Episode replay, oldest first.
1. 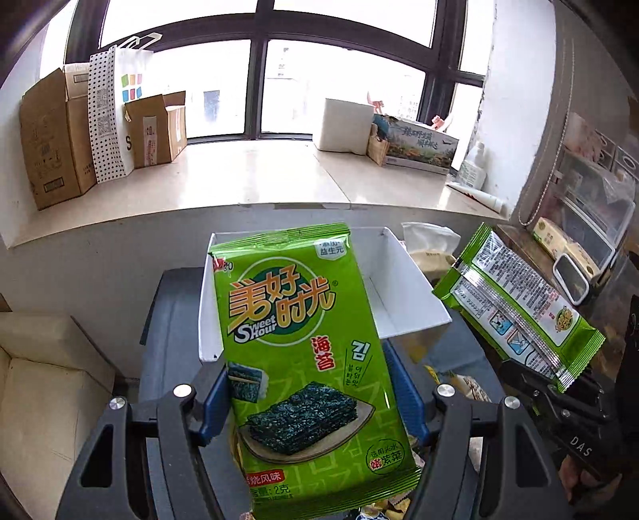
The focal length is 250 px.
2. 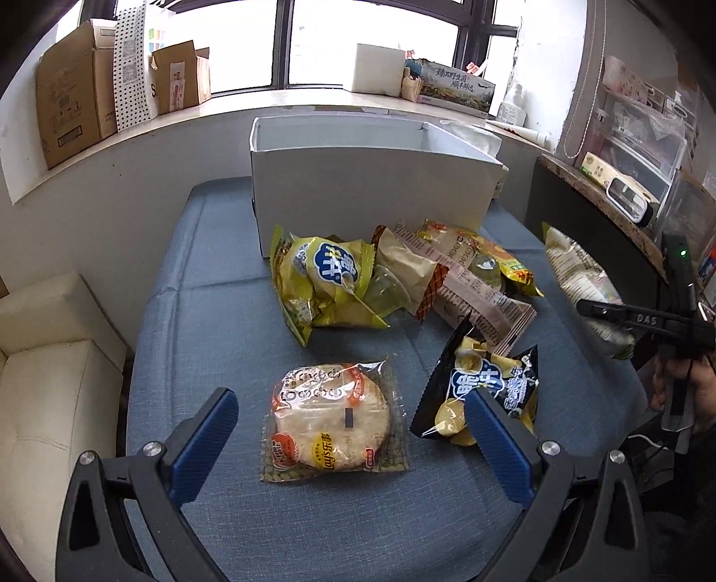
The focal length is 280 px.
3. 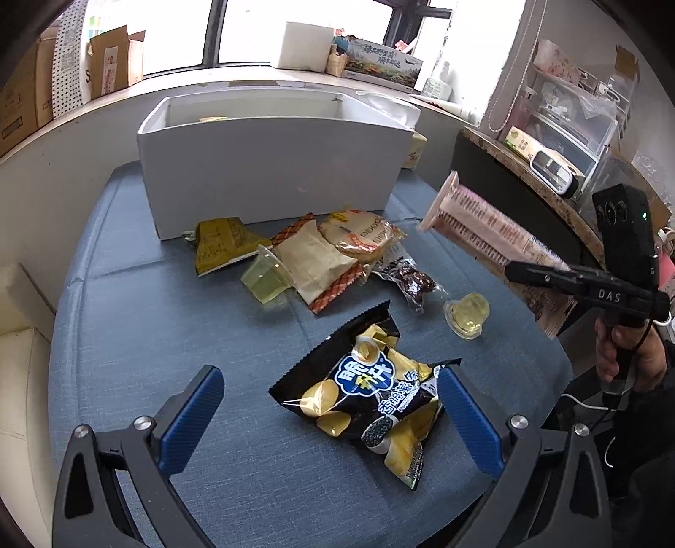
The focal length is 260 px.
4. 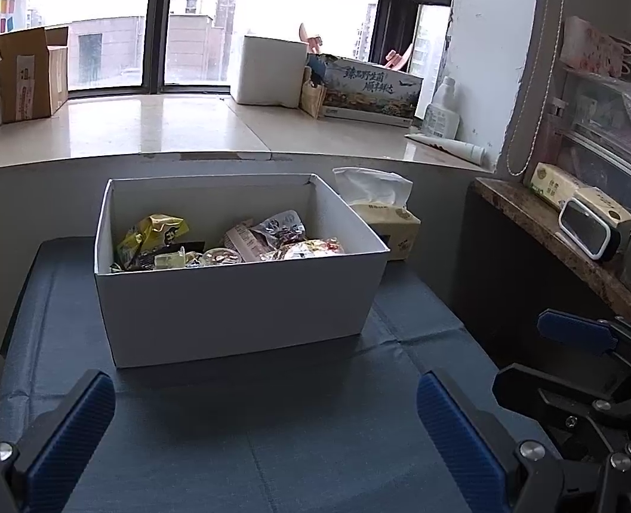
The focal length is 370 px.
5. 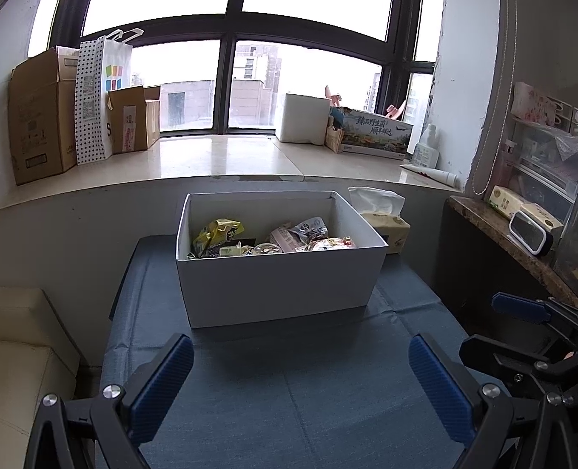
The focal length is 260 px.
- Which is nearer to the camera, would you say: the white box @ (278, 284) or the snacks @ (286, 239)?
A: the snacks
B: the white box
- B
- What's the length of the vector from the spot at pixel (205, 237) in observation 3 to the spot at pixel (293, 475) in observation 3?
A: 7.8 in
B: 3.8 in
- A
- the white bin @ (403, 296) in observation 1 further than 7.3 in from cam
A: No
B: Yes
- B
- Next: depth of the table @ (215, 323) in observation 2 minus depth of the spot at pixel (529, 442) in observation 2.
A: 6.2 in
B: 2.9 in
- A
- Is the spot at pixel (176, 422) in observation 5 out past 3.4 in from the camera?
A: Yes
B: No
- A
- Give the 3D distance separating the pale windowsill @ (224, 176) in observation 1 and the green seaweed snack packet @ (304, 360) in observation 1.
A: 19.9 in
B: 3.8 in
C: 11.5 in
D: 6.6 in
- A
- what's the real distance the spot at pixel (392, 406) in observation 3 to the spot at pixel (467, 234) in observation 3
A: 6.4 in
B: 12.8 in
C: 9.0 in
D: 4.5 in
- A
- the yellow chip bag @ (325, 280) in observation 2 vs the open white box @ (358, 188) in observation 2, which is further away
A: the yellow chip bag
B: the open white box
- B
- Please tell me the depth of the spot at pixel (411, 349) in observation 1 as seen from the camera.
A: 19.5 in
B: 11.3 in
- B
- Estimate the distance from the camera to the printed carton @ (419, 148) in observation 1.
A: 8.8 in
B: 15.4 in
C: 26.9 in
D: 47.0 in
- C
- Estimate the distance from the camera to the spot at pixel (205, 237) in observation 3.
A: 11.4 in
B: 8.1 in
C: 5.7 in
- B
